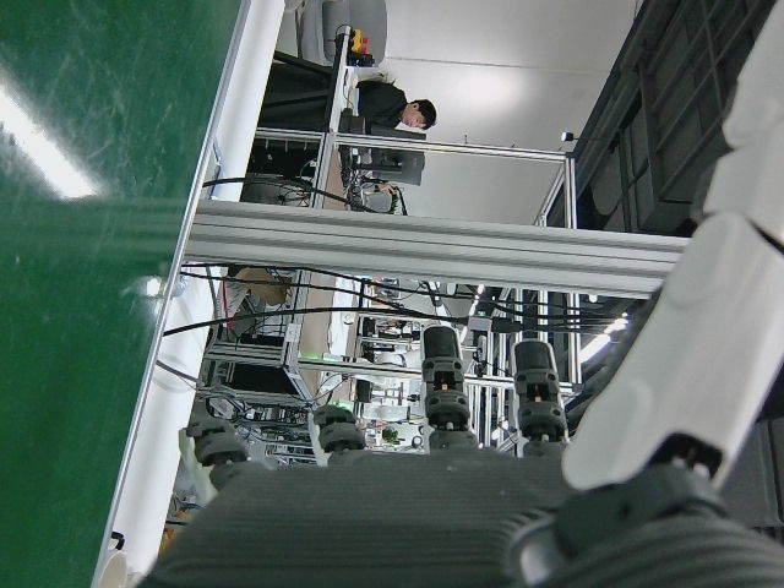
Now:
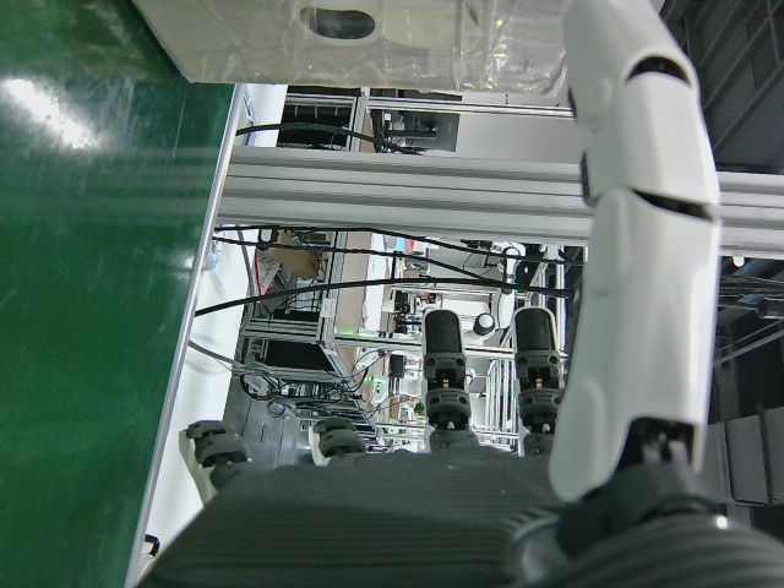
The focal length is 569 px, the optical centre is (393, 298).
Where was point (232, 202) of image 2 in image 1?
[199, 245]
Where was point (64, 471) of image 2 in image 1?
[79, 431]
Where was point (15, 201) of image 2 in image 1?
[65, 265]
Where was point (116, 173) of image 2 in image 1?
[119, 241]
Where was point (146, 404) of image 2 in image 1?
[130, 395]
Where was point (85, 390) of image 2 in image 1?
[94, 380]
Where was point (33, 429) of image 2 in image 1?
[65, 400]
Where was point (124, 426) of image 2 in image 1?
[115, 409]
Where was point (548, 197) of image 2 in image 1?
[449, 247]
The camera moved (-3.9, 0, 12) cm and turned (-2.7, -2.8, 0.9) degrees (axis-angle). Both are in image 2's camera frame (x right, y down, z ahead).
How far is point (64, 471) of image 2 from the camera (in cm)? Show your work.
In image 1: (79, 431)
Lens distortion: small
Corrected for the turn = (79, 431) rotated by (2.7, 2.8, -0.9) degrees = (119, 405)
Shift in y = 405 - 471 = -66 px
Pixels from centre = 405 - 298 = 107 px
Depth = (focal length * move down - pixels from centre * move ahead) / shift = (569 * 0 - 107 * 12) / (-66) = (0 - 1284) / (-66) = -1284 / (-66) = 19.5 cm
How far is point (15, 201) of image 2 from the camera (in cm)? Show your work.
In image 1: (65, 265)
Lens distortion: small
Corrected for the turn = (65, 265) rotated by (2.7, 2.8, -0.9) degrees = (99, 244)
Shift in x = 99 - 15 = 84 px
Pixels from centre = 99 - 393 = -294 px
Depth = (focal length * move right - pixels from centre * move ahead) / shift = (569 * (-3.9) - (-294) * 12) / 84 = (-2219.1 - (-3528)) / 84 = 1308.9 / 84 = 15.6 cm
